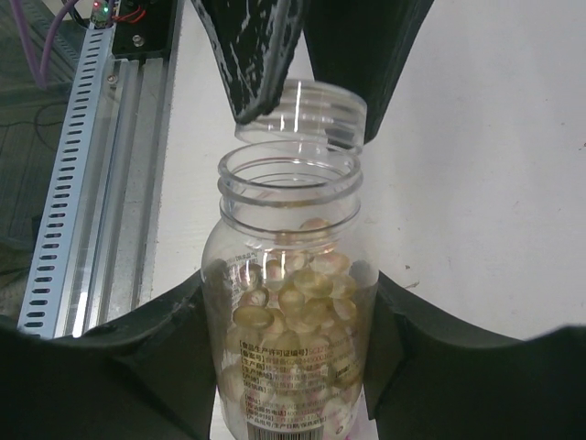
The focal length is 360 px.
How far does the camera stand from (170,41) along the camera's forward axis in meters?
0.422

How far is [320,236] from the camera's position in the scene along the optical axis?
80 millimetres

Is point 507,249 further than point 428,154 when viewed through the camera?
No

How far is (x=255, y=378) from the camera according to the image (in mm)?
92

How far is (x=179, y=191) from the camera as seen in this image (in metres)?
0.355

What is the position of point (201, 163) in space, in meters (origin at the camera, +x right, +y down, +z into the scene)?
(-0.094, -0.060, 0.363)

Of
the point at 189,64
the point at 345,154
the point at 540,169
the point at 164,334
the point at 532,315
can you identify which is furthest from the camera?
the point at 189,64

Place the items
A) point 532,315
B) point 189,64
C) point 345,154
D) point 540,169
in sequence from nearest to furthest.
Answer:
point 345,154 → point 532,315 → point 540,169 → point 189,64

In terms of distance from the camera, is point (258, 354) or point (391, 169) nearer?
point (258, 354)

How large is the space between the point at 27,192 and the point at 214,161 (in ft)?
4.253

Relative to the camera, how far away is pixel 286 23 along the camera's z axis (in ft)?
0.270

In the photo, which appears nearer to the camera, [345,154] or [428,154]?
[345,154]

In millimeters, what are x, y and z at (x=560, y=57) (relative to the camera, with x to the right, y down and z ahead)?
(276, -171, 366)

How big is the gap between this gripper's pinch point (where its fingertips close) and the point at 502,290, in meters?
0.231

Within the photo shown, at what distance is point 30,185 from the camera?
1307 mm

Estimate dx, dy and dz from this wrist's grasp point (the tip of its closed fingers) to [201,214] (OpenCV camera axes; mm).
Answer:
(-88, -26, 196)

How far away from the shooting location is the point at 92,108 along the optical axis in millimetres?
406

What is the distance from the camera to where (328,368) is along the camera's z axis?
0.094 meters

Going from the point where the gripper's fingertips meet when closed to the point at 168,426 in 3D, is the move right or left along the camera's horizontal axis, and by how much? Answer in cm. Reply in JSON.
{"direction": "left", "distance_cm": 2.7}

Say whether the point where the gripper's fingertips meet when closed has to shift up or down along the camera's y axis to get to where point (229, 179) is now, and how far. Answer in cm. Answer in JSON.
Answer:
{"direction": "up", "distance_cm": 2.7}

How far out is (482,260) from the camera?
30.5 centimetres

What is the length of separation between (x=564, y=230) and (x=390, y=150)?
166 millimetres

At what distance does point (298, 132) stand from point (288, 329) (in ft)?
0.165

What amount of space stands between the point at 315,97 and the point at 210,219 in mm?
265

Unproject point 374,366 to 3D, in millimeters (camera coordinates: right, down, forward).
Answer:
(24, 44, 108)

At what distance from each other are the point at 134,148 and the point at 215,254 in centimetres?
34.2
